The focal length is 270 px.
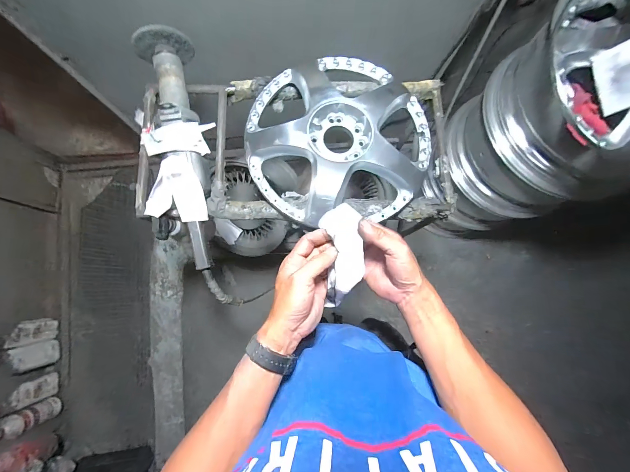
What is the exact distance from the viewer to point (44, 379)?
1.036 meters

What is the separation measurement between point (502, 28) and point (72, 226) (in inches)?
70.69

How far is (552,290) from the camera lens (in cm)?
134.4

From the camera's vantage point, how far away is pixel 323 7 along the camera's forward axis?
0.688 metres

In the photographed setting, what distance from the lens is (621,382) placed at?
1084 mm

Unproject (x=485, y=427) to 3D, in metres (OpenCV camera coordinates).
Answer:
(0.192, 0.215, 0.308)

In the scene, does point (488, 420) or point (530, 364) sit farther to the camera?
point (530, 364)

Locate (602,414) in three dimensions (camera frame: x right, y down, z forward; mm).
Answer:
(1185, 737, 1129)

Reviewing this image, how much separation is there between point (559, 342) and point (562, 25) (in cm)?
138.6

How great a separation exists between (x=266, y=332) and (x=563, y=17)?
76.2 centimetres

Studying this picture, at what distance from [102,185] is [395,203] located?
1366 millimetres

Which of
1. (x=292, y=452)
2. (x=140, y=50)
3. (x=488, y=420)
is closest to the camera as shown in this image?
(x=292, y=452)

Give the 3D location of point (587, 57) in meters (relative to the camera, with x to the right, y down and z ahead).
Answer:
(0.488, -0.320, 0.490)

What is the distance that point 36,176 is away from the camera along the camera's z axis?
1.136m

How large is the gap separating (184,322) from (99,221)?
2.056ft

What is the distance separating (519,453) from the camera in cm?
28.4

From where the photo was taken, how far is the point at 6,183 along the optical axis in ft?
3.450

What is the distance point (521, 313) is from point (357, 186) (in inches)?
42.03

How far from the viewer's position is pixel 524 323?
1338 millimetres

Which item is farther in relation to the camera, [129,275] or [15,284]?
[129,275]

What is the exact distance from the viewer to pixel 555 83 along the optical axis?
514 millimetres

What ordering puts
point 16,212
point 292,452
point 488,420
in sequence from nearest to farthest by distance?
point 292,452, point 488,420, point 16,212

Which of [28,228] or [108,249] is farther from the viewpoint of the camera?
[108,249]
